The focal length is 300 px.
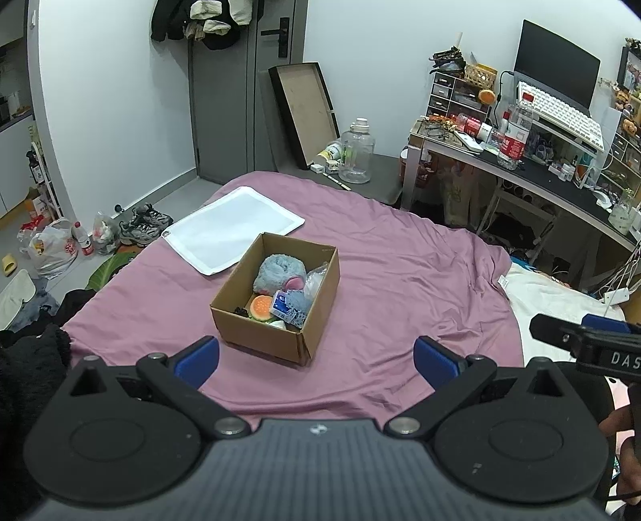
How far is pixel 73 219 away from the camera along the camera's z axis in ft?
3.731

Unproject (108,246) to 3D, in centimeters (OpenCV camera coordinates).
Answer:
(-105.2, -10.4, 123.6)

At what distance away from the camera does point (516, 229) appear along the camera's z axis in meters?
1.054

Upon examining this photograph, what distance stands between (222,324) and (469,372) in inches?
16.44

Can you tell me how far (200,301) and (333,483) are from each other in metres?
0.565

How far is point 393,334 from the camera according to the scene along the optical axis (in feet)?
1.712

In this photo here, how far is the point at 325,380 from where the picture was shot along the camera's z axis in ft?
1.469

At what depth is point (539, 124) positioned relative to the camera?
0.664 m

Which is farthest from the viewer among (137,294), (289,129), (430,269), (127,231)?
(127,231)

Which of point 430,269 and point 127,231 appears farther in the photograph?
point 127,231

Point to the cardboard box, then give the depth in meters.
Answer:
(281, 305), 0.484 meters

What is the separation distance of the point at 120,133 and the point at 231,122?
63.6cm

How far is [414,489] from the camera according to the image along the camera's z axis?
0.040 metres

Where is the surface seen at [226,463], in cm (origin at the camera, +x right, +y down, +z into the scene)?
(-1.8, 3.8, 4.7)

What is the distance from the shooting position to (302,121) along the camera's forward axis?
1.049m

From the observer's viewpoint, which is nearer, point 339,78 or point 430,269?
point 430,269

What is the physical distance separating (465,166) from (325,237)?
65.7 cm

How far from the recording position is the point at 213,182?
1829mm
